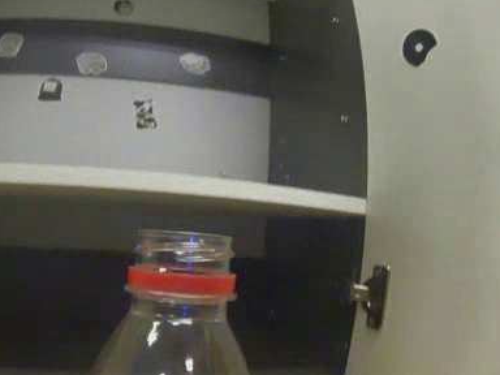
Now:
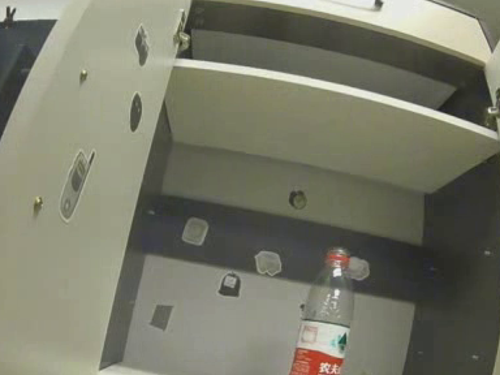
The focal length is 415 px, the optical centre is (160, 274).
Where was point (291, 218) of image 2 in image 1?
[116, 22]
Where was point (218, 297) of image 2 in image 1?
[37, 104]
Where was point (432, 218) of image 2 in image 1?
[278, 20]
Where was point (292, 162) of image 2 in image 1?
out of view
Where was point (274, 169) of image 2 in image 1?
out of view
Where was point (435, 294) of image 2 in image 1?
[289, 83]
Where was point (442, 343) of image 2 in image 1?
[305, 126]
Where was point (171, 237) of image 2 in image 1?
out of view
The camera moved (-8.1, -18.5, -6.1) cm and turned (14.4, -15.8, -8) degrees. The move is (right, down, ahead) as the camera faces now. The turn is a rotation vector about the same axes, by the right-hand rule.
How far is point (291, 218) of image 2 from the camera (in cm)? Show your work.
Match in image 1: (116, 22)
Lens distortion: too large to triangulate
Depth by eye ≈ 69.4 cm
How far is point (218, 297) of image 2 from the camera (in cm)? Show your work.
Match in image 1: (37, 104)
Lens distortion: too large to triangulate
Depth by eye ≈ 69.1 cm
